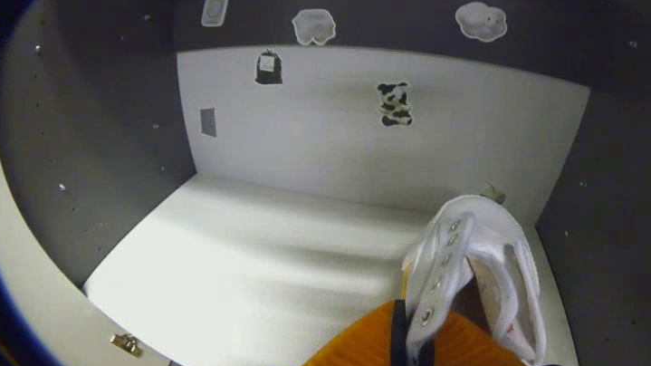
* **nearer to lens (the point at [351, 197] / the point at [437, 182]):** point at [437, 182]
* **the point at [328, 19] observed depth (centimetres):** 25.2
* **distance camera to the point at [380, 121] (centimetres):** 29.9
